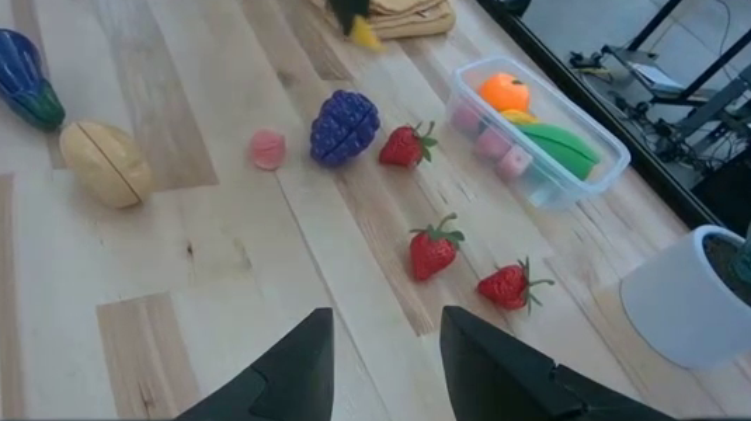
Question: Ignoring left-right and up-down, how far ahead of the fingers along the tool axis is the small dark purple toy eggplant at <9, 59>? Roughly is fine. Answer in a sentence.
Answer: Along the gripper's pointing direction, the small dark purple toy eggplant at <9, 59> lies ahead of the fingertips by 211 millimeters.

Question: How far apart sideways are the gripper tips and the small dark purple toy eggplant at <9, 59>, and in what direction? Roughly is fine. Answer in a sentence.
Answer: Seen from the wrist camera, the small dark purple toy eggplant at <9, 59> is offset from the fingertips by 222 millimeters to the left.

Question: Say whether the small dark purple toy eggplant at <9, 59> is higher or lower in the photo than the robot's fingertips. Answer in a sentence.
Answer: In the photo, the small dark purple toy eggplant at <9, 59> appears higher than the robot's fingertips.

